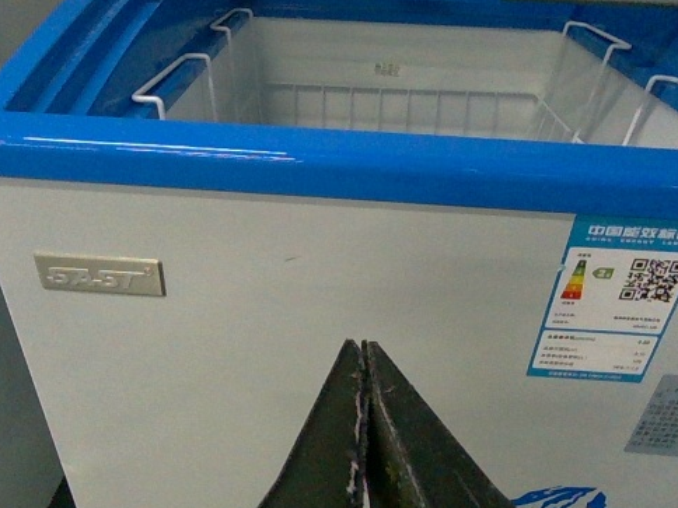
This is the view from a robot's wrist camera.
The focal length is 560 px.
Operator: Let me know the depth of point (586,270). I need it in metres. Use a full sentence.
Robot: Seen from the camera, point (586,270) lies at a depth of 0.278 metres.
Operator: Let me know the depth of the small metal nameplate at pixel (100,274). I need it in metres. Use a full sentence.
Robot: Seen from the camera, the small metal nameplate at pixel (100,274) lies at a depth of 0.287 metres.
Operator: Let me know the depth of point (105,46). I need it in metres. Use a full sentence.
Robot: Seen from the camera, point (105,46) lies at a depth of 0.348 metres.
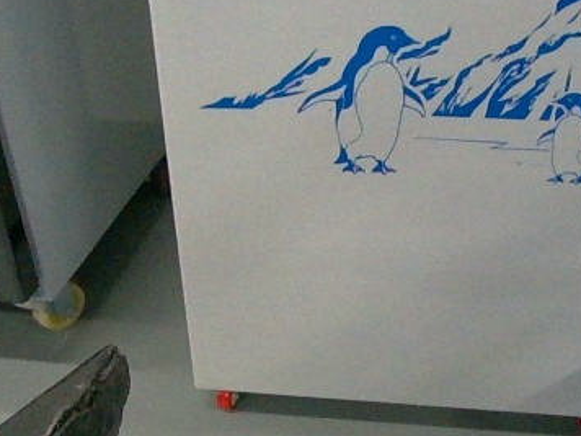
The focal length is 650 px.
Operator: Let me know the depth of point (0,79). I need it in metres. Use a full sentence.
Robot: Seen from the camera, point (0,79) lies at a depth of 0.669 metres.
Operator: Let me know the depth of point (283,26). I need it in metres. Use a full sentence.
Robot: Seen from the camera, point (283,26) lies at a depth of 0.533 metres.
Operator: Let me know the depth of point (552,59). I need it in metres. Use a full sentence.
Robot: Seen from the camera, point (552,59) lies at a depth of 0.502 metres.
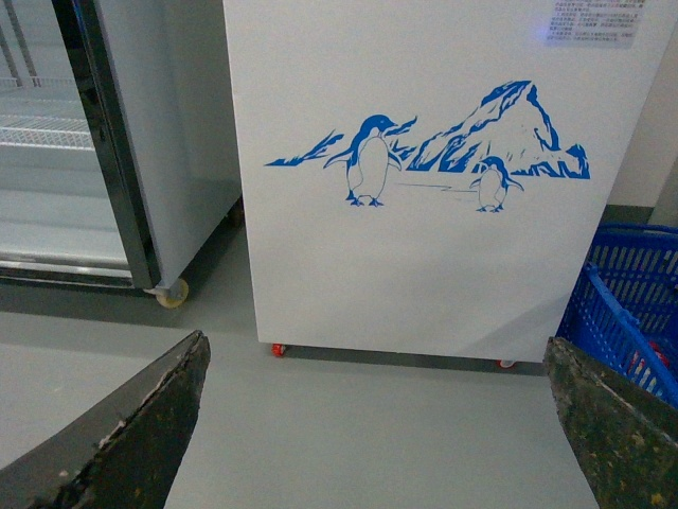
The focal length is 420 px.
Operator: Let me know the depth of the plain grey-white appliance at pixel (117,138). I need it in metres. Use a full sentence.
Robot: Seen from the camera, the plain grey-white appliance at pixel (117,138) lies at a depth of 0.631 metres.
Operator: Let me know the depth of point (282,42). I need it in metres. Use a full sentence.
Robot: Seen from the camera, point (282,42) lies at a depth of 0.496 metres.
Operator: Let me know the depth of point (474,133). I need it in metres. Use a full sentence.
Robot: Seen from the camera, point (474,133) lies at a depth of 0.534 metres.
